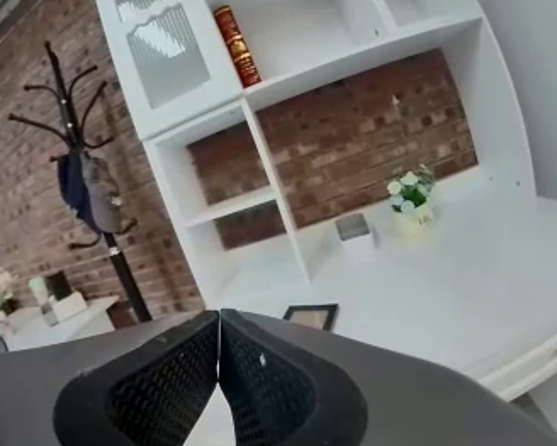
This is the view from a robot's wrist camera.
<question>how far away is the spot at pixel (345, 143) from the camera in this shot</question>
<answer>87.3 cm</answer>
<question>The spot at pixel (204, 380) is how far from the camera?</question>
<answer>8.9 cm</answer>
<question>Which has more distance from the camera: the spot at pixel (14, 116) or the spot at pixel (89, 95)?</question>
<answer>The spot at pixel (89, 95)</answer>
